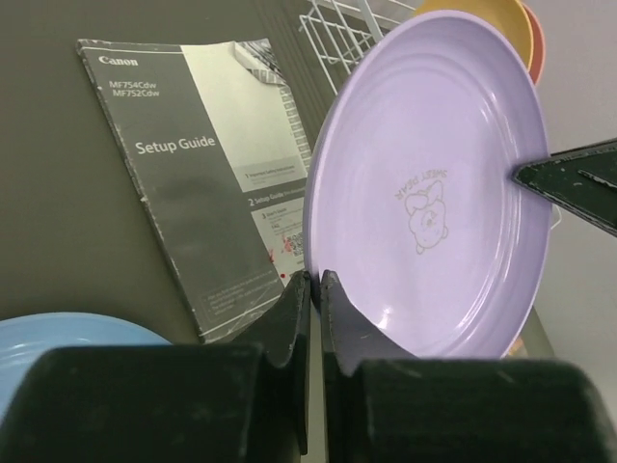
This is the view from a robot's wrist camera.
Of the point at (x=151, y=109) and the point at (x=140, y=320), the lower depth value goes to the point at (x=140, y=320).
The point at (x=73, y=283) has a depth from the camera of 9.5 in.
From where the picture was taken, the point at (x=485, y=287) is about 9.5 in away.
The point at (x=100, y=177) appears at a camera distance of 10.8 in.
Between the point at (x=151, y=109) and the point at (x=75, y=84), the distance is 2.2 in.
